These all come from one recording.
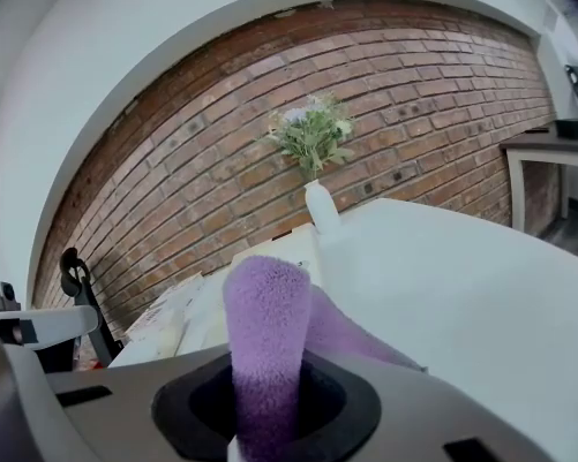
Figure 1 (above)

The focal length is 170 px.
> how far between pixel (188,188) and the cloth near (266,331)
572 mm
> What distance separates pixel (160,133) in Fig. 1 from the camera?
461 mm
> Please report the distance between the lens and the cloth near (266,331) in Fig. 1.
60 mm
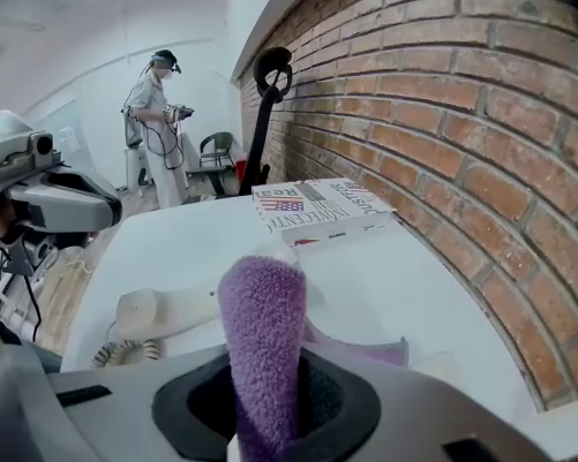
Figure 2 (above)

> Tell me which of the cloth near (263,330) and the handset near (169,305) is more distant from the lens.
the handset
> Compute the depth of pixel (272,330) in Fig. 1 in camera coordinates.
61 mm
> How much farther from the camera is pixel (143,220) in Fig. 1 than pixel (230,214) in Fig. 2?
181 mm
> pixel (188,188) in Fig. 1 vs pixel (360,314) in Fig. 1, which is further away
pixel (188,188) in Fig. 1
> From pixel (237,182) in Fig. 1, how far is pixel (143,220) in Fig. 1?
389 mm
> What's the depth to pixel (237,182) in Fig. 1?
508 mm
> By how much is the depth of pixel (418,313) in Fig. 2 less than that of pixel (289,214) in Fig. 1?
344 mm
